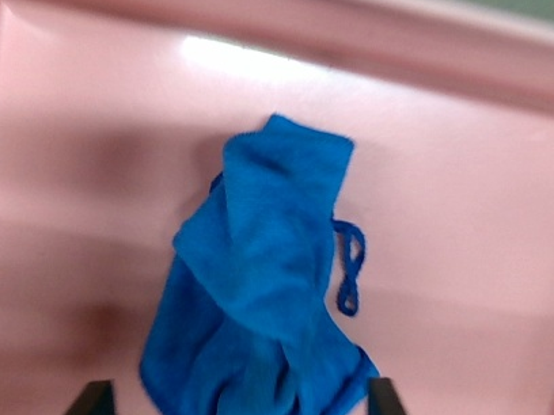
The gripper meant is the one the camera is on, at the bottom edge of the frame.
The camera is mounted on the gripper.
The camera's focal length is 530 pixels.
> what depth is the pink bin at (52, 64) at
22.2 cm.
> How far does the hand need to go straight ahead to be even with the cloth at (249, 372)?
Looks like 3.5 cm.
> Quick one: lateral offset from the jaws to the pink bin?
Around 8.3 cm to the left.
